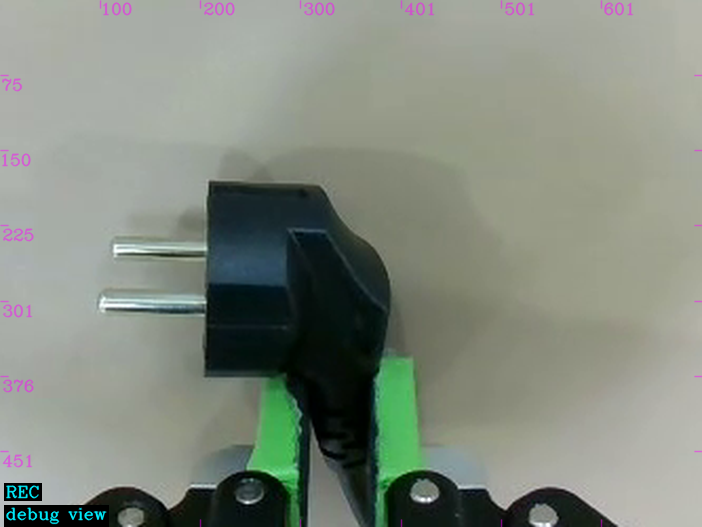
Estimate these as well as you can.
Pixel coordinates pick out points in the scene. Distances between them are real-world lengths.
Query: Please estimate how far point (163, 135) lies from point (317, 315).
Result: approximately 5.2 cm
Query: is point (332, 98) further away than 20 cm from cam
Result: no
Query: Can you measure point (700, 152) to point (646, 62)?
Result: approximately 2.3 cm
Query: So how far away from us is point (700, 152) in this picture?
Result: approximately 14.8 cm
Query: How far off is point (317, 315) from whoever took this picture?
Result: approximately 12.4 cm
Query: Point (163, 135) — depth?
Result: approximately 14.7 cm
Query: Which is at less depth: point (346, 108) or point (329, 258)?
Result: point (329, 258)
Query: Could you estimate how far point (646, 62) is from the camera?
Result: approximately 14.2 cm
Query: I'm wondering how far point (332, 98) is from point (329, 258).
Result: approximately 3.9 cm
